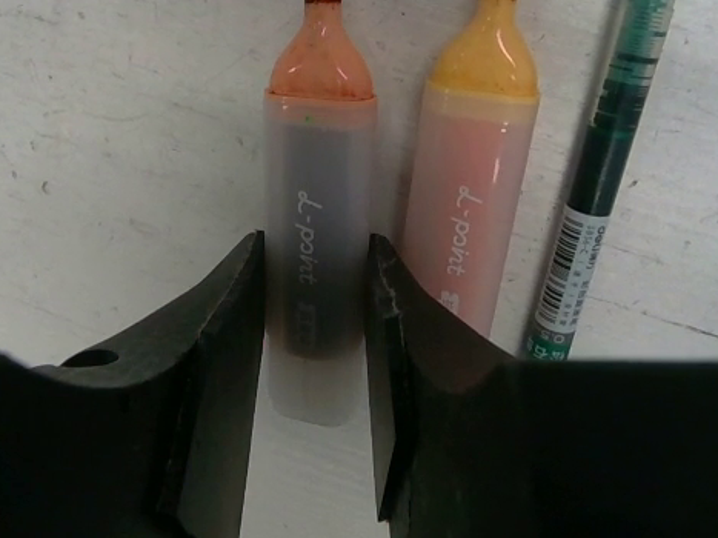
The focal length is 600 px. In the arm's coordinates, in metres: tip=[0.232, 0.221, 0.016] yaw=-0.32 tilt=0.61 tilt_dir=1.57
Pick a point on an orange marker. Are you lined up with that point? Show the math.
Orange marker: pixel (481, 89)
Going straight down, the gripper lands at: (317, 251)
Error right in the picture ~ 0.036 m
Error up in the picture ~ 0.043 m
Picture right, in the arm's axes = (cos(yaw), sin(yaw)) = (cos(-0.32), sin(-0.32)) = (0.949, -0.315)
Picture up, in the arm's axes = (-sin(yaw), cos(yaw)) = (0.315, 0.949)
Move = error right * picture right + error up * picture up = 0.036 * (0.949, -0.315) + 0.043 * (0.315, 0.949) = (0.048, 0.029) m
New position = tip + move = (0.232, 0.221) + (0.048, 0.029) = (0.280, 0.250) m
Distance to move = sqrt(0.048**2 + 0.029**2) = 0.056 m
Lined up (within 0.02 m)? 0.056 >= 0.02, so no
